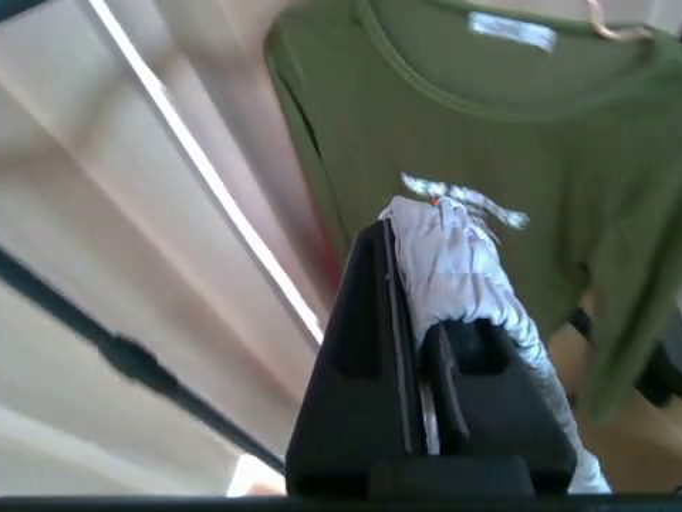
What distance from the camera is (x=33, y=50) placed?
1.328ft

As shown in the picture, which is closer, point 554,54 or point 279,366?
point 554,54

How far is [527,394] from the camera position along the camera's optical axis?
0.079 meters

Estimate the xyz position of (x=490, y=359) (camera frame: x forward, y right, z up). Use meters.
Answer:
(0.089, 0.029, -0.020)

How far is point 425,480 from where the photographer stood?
62 millimetres

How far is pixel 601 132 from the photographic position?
1.175 feet

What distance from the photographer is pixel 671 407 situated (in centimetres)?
98.5

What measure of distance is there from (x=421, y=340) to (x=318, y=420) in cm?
2.8

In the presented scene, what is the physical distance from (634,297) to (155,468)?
85.3 cm

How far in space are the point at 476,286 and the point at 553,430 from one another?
3.3 centimetres

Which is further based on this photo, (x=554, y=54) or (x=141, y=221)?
(x=141, y=221)

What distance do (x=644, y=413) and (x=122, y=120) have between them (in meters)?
1.136

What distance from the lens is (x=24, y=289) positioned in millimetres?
349

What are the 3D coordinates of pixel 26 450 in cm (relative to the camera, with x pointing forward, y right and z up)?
(73.6, -48.0, -29.7)

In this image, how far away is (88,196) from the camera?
1.773ft

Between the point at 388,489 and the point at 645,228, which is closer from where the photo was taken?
the point at 388,489

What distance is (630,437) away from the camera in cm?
97.7

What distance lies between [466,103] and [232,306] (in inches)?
19.53

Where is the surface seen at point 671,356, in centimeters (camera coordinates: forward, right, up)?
(89.4, 65.9, -20.0)

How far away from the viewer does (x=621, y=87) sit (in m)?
0.324

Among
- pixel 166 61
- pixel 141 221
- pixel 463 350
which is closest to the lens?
pixel 463 350

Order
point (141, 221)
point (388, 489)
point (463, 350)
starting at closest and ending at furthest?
point (388, 489)
point (463, 350)
point (141, 221)

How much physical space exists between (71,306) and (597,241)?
1.532 feet
